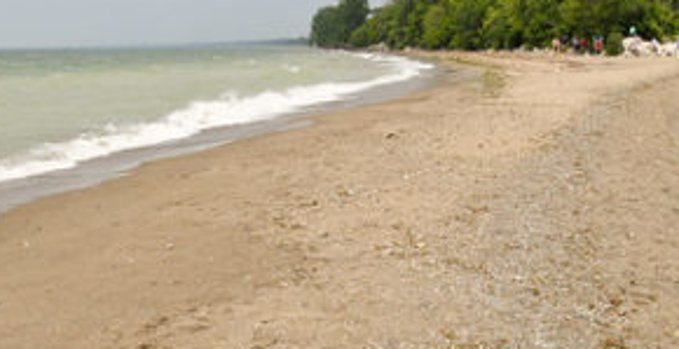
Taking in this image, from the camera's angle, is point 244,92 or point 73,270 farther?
point 244,92

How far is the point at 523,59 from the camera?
227ft

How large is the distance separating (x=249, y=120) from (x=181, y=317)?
54.4 ft

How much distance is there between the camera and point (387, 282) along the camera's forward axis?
646 centimetres

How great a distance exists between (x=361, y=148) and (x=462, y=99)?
1286cm

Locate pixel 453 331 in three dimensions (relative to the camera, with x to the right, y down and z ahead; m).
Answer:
(0.72, 1.03, 5.45)

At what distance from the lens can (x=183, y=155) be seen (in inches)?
582

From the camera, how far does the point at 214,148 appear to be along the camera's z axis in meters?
15.6

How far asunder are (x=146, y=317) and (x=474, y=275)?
2.67m

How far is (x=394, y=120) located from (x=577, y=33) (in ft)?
209

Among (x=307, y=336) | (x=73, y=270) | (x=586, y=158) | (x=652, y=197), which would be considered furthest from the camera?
(x=586, y=158)

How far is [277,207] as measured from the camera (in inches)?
369

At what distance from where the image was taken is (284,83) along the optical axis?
43114 millimetres

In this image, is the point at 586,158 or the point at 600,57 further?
the point at 600,57

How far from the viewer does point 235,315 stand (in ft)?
19.0

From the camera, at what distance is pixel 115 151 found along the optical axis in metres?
16.0

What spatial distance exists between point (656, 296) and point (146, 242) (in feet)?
15.3

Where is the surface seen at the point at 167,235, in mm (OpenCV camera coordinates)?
(-1864, 667, 8214)

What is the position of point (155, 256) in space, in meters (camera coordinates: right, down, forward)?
(-1.81, 0.81, 7.48)

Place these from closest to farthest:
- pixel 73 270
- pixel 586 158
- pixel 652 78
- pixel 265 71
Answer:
pixel 73 270 < pixel 586 158 < pixel 652 78 < pixel 265 71

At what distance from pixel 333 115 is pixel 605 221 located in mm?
13902

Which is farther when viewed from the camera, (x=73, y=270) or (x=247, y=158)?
(x=247, y=158)

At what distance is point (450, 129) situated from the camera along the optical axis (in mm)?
16163
